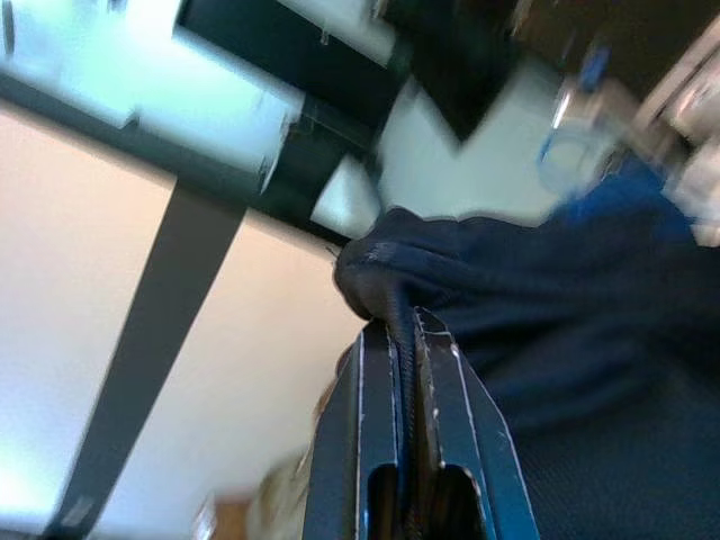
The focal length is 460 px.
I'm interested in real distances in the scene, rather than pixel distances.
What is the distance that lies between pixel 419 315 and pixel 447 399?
0.023m

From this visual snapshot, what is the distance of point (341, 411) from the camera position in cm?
7.3

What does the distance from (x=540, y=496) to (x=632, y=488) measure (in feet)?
0.073

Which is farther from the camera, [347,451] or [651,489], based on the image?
[651,489]

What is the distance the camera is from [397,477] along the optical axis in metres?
0.064

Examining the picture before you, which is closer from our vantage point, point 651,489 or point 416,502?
point 416,502

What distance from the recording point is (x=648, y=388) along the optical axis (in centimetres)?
10.8

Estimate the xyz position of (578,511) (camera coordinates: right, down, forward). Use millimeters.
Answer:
(39, 44, 82)

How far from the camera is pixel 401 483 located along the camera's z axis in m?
0.065

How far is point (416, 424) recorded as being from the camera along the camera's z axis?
0.238 ft

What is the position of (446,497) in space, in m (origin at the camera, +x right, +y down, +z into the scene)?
(0.011, 0.031, 0.062)

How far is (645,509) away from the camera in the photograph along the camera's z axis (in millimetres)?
91

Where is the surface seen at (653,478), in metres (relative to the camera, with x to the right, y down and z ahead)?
(0.058, 0.042, 0.092)

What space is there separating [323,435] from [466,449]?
21 millimetres

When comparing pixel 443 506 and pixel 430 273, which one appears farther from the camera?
pixel 430 273

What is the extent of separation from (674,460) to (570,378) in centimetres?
2.5

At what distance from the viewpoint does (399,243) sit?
11.4 cm

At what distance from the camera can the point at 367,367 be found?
7.9 centimetres

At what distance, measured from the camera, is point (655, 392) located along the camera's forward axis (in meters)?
0.108
